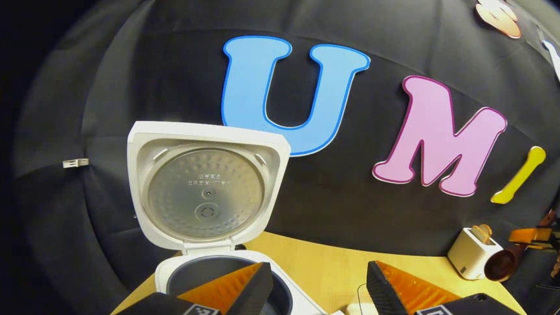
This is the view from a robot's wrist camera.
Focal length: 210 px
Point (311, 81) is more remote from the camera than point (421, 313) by 37 cm.
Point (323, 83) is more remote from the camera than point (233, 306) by 34 cm.
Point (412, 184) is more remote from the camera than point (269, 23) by 6 cm.
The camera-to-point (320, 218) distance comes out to 57 cm.
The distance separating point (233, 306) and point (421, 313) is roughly 9 cm.
